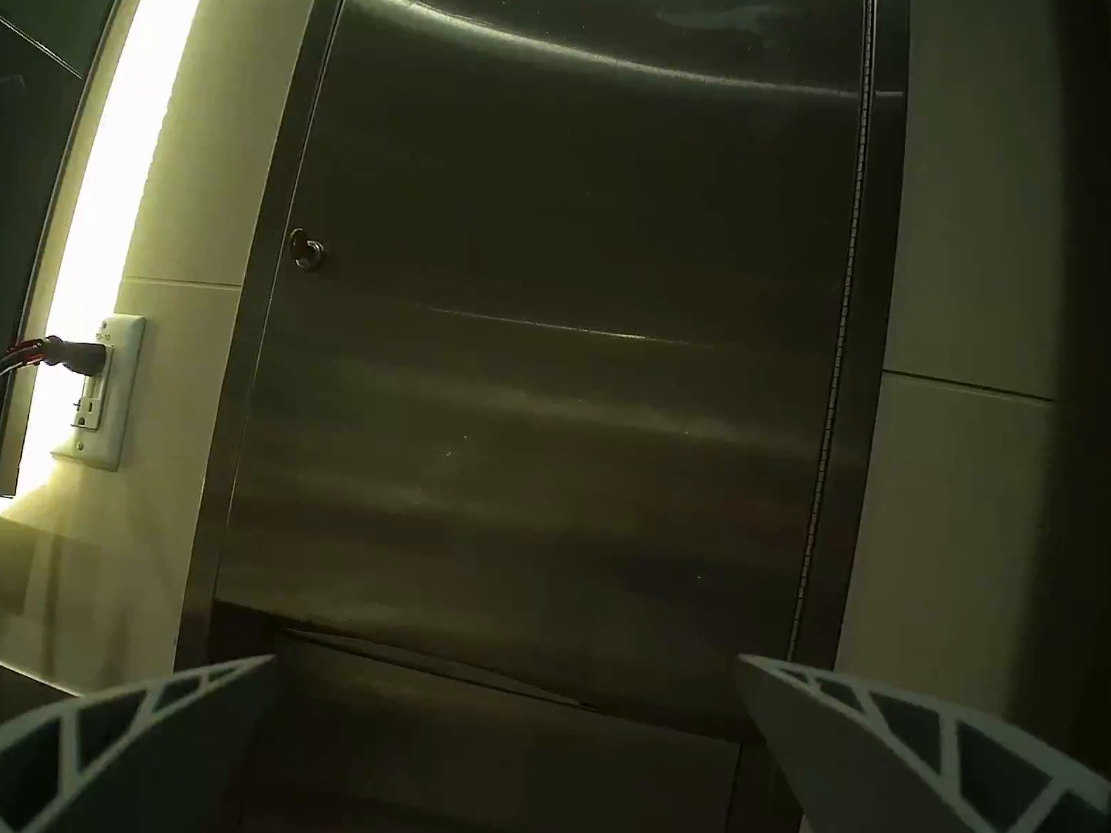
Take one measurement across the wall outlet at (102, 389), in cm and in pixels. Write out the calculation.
True size ≈ 11.9 cm
Opposite edges: (84, 463), (121, 314)
Apparent size = √((121 − 84)² + (463 − 314)²) = 154 px
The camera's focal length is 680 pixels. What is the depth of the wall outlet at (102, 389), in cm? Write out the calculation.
Depth = focal length × true size / apparent size = 680 × 11.9 / 154 = 52.5 cm
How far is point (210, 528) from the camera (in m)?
0.48
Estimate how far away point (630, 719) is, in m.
0.43
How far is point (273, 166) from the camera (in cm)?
48.8
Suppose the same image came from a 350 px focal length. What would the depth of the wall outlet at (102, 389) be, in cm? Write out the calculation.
Depth = focal length × true size / apparent size = 350 × 11.9 / 154 = 27.0 cm
